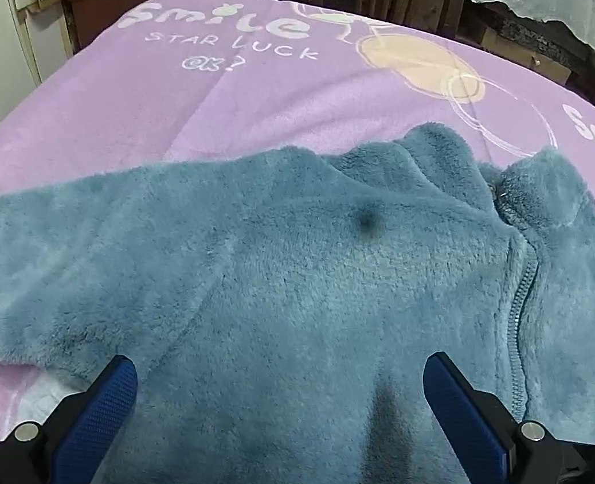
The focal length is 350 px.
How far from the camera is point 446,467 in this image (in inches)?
4.36

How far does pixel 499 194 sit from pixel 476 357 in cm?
10.5

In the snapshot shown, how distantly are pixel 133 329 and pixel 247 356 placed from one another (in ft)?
0.144

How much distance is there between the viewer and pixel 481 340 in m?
0.140

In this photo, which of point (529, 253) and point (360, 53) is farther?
point (360, 53)

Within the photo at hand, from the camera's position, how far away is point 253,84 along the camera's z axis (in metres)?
0.273

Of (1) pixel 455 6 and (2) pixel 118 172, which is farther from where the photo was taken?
(1) pixel 455 6

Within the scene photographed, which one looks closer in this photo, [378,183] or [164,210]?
[164,210]

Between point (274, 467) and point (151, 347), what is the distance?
62mm

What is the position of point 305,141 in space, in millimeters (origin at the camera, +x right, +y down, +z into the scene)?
(6, -68, 234)

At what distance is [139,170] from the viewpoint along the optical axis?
0.177 metres

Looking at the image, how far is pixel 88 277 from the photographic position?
12.3 cm

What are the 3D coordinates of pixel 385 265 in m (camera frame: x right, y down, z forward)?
(0.039, 0.010, 0.153)

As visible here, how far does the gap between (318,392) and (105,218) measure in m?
0.124

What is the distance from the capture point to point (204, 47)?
30.8 cm

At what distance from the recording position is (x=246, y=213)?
0.154 m

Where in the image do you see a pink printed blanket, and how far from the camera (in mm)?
[177,109], 245 mm

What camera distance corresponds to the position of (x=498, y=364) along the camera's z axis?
0.135 m
